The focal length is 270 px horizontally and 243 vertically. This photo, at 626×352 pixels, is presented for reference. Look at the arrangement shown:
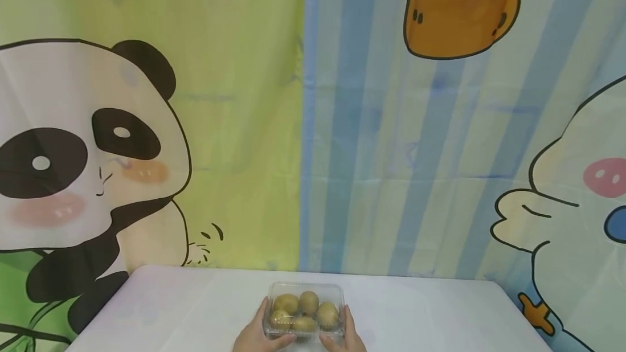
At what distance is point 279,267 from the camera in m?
0.735

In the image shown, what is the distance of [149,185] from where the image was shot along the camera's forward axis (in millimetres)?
616

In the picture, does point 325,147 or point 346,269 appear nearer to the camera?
point 325,147

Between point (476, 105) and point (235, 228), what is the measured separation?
0.625 metres

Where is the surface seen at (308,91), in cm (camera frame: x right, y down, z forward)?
(-0.9, -17.9, 51.9)

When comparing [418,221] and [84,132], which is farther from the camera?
[418,221]

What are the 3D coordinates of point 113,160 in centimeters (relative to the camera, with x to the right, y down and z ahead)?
(-44.9, -3.8, 58.9)

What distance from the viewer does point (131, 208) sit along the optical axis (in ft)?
2.070

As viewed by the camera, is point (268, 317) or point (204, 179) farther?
point (204, 179)

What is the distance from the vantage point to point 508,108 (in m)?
0.562

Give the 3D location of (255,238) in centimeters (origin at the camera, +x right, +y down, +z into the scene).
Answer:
(-15.0, 18.2, 68.7)

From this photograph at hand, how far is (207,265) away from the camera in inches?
28.55

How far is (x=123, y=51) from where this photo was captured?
0.505m

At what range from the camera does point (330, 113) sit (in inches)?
20.94

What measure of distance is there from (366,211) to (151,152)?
51.5 cm

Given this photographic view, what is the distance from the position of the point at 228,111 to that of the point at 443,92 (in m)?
0.424

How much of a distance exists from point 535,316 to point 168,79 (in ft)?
3.307

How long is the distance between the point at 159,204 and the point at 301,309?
0.434m

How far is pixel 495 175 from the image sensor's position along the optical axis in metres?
0.624

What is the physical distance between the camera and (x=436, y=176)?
609mm

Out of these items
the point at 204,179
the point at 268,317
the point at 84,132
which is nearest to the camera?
the point at 84,132

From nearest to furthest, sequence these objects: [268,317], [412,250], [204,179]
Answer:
[268,317]
[204,179]
[412,250]

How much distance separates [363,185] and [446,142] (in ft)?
0.655
